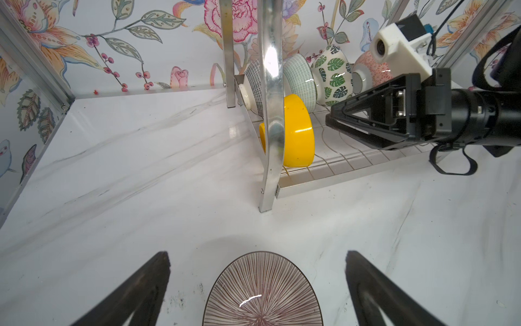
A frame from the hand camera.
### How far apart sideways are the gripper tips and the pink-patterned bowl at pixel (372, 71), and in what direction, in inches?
For the pink-patterned bowl at pixel (372, 71): 9.6 inches right.

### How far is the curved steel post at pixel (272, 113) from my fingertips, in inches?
Roughly 5.0 inches.

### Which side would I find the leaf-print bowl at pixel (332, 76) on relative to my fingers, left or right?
Right!

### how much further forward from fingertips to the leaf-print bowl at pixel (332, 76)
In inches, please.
Estimated 12.3 inches.

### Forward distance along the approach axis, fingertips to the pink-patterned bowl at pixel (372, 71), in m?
0.355 metres or so.

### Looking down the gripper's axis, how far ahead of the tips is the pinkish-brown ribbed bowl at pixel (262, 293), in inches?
Roughly 2.7 inches.

